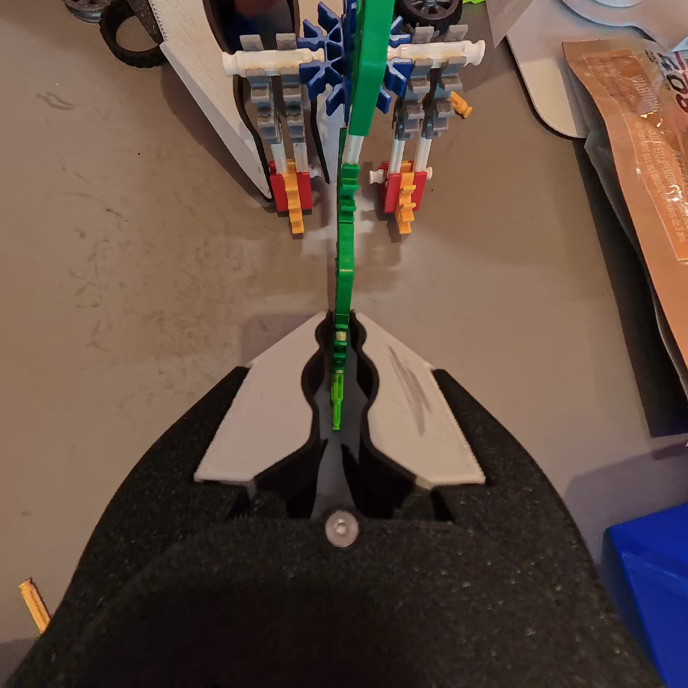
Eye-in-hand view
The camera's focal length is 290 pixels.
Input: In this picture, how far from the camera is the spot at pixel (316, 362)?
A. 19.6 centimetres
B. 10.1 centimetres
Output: B
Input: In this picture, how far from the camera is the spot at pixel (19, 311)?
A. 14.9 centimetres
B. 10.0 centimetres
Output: A
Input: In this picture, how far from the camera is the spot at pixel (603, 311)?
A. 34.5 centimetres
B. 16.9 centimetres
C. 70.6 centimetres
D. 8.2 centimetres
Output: B
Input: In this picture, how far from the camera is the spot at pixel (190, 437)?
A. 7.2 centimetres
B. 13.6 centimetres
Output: A
